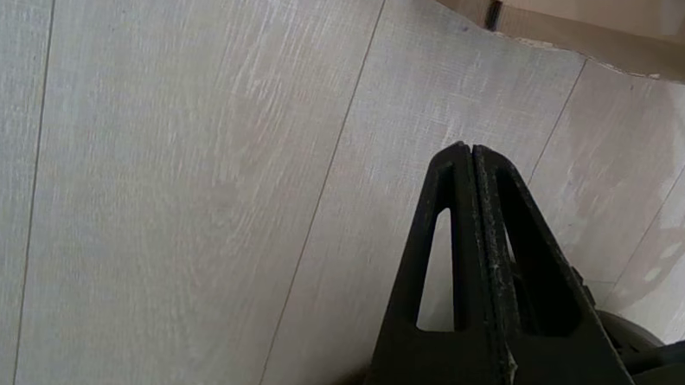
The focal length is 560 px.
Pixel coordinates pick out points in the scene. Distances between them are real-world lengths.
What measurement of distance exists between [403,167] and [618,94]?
20.9 centimetres

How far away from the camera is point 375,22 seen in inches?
14.94

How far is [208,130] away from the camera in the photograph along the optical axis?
15.39 inches

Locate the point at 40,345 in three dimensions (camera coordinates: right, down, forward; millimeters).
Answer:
(-222, 114, 450)

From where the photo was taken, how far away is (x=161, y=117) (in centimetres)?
37.7

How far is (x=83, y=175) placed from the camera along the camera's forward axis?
1.263 feet

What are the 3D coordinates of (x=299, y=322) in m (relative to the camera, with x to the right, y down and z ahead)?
(-0.036, 0.115, 0.510)

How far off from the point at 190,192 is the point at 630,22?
368mm

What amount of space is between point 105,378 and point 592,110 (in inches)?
18.45

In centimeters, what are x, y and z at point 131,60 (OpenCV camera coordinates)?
(-12.4, -7.9, 35.4)

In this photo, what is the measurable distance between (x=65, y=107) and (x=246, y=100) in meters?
0.10

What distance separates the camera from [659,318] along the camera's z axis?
67.6 cm

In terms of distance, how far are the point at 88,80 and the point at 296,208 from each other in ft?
0.54

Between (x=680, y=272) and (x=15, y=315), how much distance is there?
672mm

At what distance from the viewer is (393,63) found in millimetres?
399

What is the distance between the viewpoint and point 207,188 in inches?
16.30

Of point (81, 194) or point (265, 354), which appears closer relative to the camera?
point (81, 194)

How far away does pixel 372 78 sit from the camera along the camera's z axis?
1.315 feet

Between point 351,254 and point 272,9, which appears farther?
point 351,254

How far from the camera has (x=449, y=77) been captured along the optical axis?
1.370ft
